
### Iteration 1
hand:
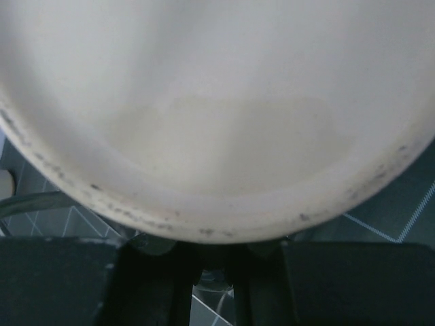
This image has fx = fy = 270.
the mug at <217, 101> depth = 3.5 in
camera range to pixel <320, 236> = 9.6 in

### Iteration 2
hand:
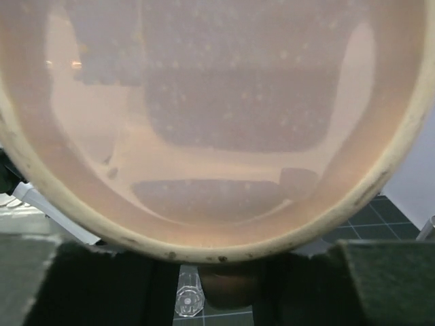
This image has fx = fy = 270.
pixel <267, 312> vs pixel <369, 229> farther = pixel <369, 229>
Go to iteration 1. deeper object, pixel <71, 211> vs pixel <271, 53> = pixel <71, 211>
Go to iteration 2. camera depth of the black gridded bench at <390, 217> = 30.8 in
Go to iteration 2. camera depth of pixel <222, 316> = 20.6 in
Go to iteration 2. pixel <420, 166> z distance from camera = 29.3 in
